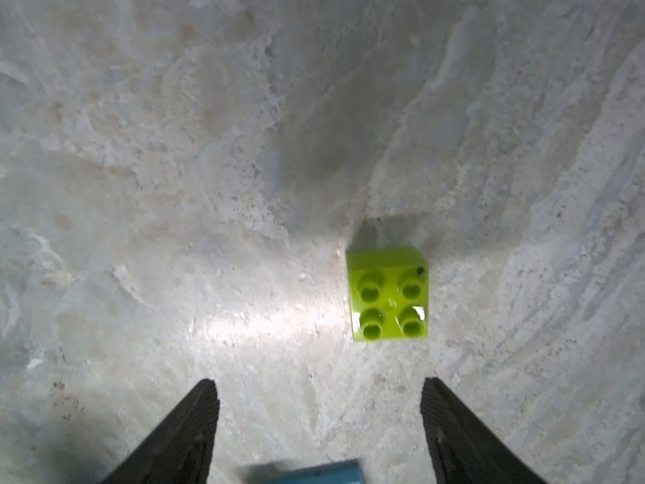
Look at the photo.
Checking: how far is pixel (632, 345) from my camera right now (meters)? ~0.142m
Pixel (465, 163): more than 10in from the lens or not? No
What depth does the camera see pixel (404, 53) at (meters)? ~0.102m
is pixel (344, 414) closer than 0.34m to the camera Yes
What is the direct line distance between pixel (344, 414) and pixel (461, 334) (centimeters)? ~7.8cm
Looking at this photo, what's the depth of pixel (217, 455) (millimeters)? ~169mm
